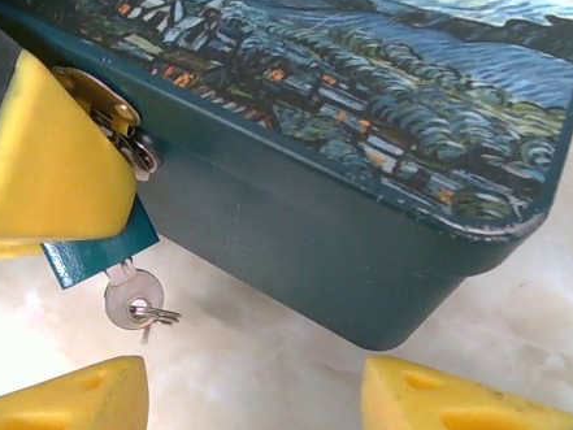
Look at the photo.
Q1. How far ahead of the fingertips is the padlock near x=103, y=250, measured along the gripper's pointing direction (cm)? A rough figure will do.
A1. Approximately 3 cm

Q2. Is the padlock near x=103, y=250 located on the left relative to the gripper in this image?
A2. Yep

